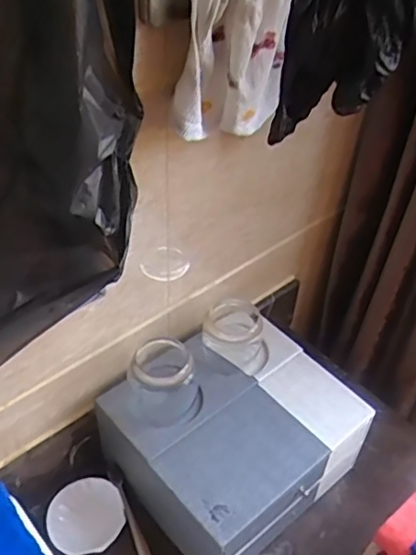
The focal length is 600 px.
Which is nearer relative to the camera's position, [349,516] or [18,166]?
[18,166]

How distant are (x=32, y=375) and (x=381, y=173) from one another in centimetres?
48.3

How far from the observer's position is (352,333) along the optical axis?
97.7 centimetres

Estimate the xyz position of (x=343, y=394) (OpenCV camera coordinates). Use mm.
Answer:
(165, 142, 736)

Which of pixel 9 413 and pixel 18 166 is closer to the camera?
pixel 18 166

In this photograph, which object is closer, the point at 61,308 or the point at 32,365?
the point at 61,308

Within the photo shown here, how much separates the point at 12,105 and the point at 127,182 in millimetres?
143

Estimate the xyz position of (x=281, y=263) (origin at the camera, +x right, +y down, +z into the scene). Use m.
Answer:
(0.107, -0.020, 0.884)

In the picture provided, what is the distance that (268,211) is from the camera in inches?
30.11

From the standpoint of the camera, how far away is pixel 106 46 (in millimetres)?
431

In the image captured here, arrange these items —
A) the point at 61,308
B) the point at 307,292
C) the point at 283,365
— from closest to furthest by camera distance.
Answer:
the point at 61,308
the point at 283,365
the point at 307,292

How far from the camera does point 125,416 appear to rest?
686mm

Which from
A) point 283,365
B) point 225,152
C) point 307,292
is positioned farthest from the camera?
point 307,292

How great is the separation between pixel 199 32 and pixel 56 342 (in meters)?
0.349

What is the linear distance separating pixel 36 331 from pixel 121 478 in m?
0.329

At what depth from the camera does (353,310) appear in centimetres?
95.6

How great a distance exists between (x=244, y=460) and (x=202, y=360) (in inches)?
5.62

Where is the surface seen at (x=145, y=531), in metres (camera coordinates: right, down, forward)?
(-0.075, 0.304, 0.713)

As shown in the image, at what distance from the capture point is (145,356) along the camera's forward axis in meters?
0.662

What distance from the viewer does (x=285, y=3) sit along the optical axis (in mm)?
505

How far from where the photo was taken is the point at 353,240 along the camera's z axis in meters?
0.881

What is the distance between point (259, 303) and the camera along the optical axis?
35.06 inches

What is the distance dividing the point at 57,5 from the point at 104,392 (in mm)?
467
